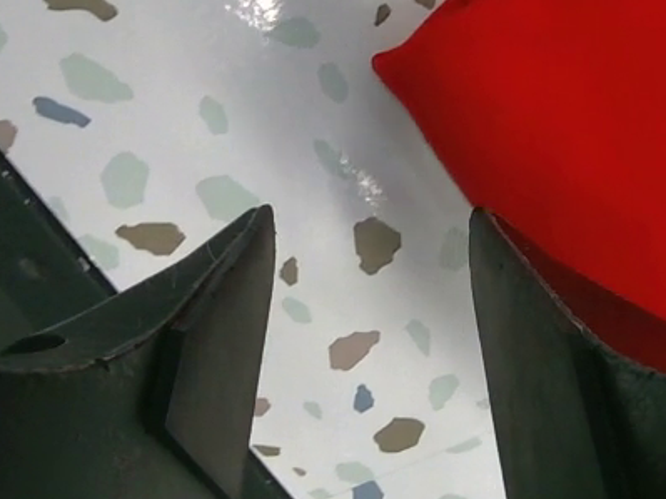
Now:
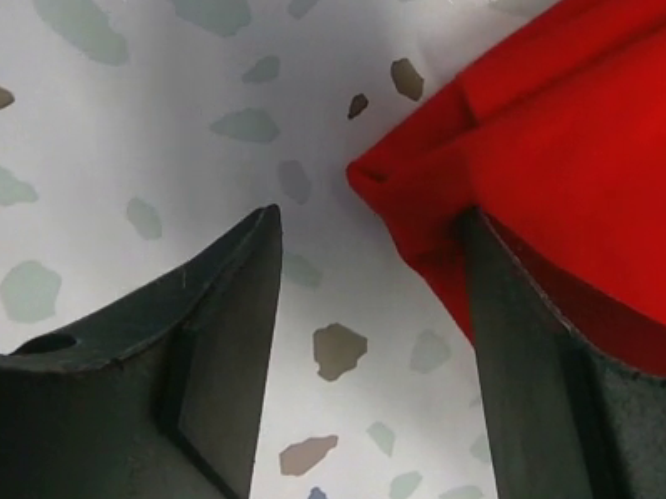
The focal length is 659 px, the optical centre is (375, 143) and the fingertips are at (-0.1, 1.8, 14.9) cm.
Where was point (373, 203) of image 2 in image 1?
[397, 99]
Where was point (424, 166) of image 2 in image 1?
[436, 61]
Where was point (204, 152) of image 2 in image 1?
[261, 56]
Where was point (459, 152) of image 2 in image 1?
[464, 49]
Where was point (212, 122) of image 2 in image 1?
[267, 30]
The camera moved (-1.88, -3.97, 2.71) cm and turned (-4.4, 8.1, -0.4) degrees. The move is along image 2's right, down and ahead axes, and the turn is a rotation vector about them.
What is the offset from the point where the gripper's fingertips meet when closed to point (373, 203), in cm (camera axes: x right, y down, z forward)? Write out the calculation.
In image 1: (397, 99)
Lens distortion: small
Corrected for the turn = (397, 99) rotated by (4.4, -8.1, 0.4) degrees = (304, 47)
Shift in y = 47 - 203 = -156 px
Pixels from centre = 47 - 143 = -96 px
Depth = (focal length × move down - pixels from centre × move ahead) / shift = (659 × (-3.97) - (-96) × 2.71) / (-156) = (-2616.23 - (-260.16)) / (-156) = -2356.07 / (-156) = 15.1 cm
Right of the camera = (x - centre x) × depth / focal length = (373 - 375) × 15.1 / 659 = 0.0 cm
Down from the camera = (y - centre y) × depth / focal length = (203 - 143) × 15.1 / 659 = 1.4 cm
From the fingertips = (right, down, depth) - fingertips = (0.0, 1.4, 15.1) - (-0.1, 1.8, 14.9) = (0.1, -0.4, 0.2) cm
Between the fingers? yes
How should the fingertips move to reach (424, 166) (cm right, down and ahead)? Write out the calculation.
In image 1: (436, 61)
Lens distortion: small
Corrected for the turn = (436, 61) rotated by (4.4, -8.1, 0.4) degrees = (344, 9)
Shift in y = 9 - 166 = -157 px
Pixels from centre = 9 - 143 = -134 px
Depth = (focal length × move down - pixels from centre × move ahead) / shift = (659 × (-3.97) - (-134) × 2.71) / (-157) = (-2616.23 - (-363.14)) / (-157) = -2253.09 / (-157) = 14.4 cm
Right of the camera = (x - centre x) × depth / focal length = (424 - 375) × 14.4 / 659 = 1.1 cm
Down from the camera = (y - centre y) × depth / focal length = (166 - 143) × 14.4 / 659 = 0.5 cm
From the fingertips = (right, down, depth) - fingertips = (1.1, 0.5, 14.4) - (-0.1, 1.8, 14.9) = (1.2, -1.3, -0.5) cm
Between the fingers? maybe
